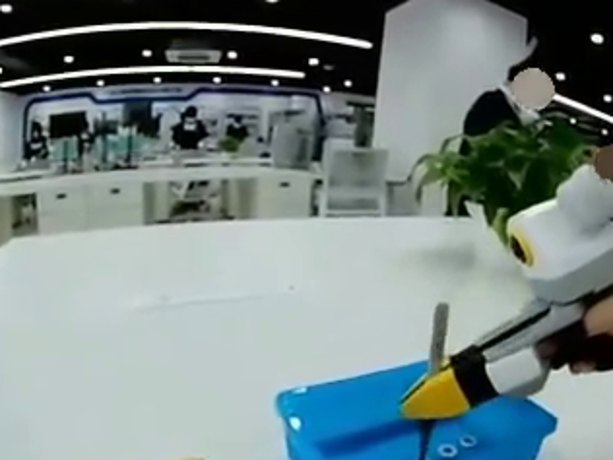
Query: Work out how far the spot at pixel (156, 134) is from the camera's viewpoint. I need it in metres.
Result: 5.021 m.
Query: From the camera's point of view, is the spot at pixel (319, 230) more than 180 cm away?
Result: No.
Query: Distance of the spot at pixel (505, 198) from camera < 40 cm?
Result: No.
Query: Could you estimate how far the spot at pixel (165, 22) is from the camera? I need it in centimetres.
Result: 429.1 cm.
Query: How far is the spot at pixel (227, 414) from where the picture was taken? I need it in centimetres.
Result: 32.7 cm.
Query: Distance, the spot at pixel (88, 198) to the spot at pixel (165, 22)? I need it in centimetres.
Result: 296.5 cm.
